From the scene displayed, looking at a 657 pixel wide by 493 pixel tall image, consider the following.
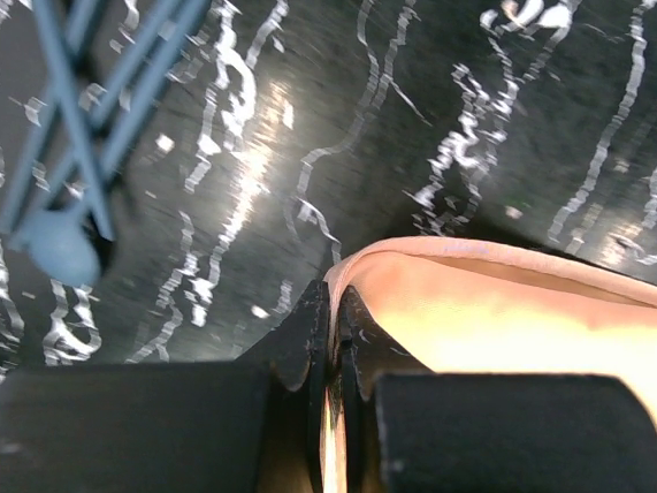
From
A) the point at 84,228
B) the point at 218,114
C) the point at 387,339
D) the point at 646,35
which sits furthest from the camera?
the point at 84,228

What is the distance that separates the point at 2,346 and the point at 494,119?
29.1 cm

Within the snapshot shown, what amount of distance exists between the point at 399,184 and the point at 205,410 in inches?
6.53

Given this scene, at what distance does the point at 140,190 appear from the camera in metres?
0.215

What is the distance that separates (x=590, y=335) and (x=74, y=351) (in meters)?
0.264

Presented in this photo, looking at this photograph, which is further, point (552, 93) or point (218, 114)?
point (218, 114)

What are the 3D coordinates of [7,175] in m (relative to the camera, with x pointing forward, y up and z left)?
(0.227, 0.035, 0.160)

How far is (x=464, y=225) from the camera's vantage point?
0.189 m

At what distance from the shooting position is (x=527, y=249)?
0.187 metres

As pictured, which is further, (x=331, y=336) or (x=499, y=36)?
(x=499, y=36)

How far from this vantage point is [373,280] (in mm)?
170

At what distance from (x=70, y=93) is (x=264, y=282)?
0.389 ft

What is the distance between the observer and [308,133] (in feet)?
0.624

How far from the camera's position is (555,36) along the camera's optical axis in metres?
0.161

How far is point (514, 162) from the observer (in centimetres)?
17.7

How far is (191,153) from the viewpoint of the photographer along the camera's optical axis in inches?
8.02

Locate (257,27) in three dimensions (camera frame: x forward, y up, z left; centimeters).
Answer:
(18.1, 8.9, 2.9)

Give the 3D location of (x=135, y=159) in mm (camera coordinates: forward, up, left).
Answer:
(210, 40, 90)

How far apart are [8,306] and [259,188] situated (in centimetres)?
16.8

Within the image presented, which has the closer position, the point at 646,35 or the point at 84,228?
the point at 646,35

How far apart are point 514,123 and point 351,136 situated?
0.214 ft

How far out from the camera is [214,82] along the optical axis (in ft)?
0.627

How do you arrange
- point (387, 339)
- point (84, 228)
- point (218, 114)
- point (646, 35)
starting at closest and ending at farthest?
point (387, 339) → point (646, 35) → point (218, 114) → point (84, 228)
